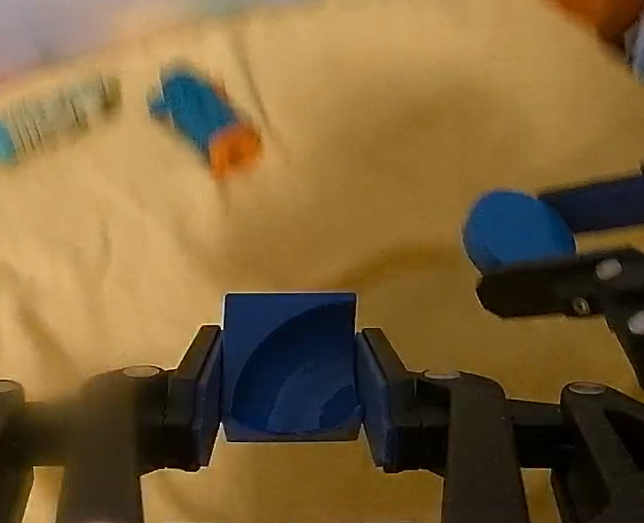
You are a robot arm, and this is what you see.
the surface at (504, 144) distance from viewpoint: 0.312 m
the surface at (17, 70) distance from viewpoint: 0.295 m
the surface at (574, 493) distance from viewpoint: 0.086 m
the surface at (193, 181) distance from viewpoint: 0.275 m
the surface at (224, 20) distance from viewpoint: 0.346 m
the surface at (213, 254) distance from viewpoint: 0.254 m
